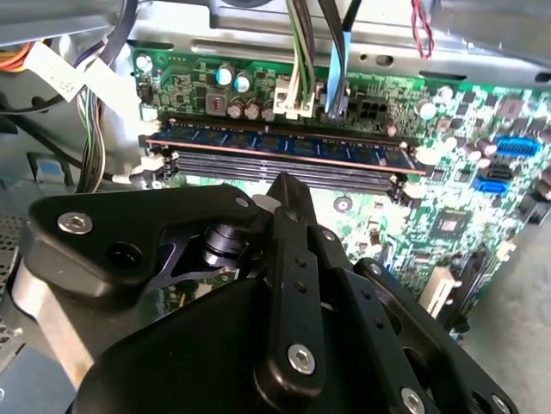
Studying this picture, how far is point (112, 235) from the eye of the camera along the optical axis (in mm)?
72

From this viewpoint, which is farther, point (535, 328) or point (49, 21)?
point (535, 328)

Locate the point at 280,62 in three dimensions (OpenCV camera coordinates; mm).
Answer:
(3, -74, 174)

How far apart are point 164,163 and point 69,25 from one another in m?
0.086

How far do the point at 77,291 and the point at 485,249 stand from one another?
0.242 m

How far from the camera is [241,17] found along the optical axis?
172 mm

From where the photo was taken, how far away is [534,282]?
20.9cm

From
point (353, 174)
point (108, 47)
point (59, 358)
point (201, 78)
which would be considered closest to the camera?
point (59, 358)

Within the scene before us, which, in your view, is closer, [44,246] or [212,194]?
[44,246]

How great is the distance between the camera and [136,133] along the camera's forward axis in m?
0.207

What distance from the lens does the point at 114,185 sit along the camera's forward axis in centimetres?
22.1

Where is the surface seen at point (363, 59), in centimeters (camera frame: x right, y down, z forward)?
(4.7, -7.8, 18.0)

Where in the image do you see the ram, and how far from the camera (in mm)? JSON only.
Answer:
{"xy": [275, 147], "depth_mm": 167}

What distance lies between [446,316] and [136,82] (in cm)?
26.5

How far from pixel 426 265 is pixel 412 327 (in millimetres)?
158

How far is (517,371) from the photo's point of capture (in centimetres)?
21.6

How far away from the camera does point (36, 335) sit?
2.83 inches

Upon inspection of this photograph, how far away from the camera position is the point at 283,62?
17.4cm
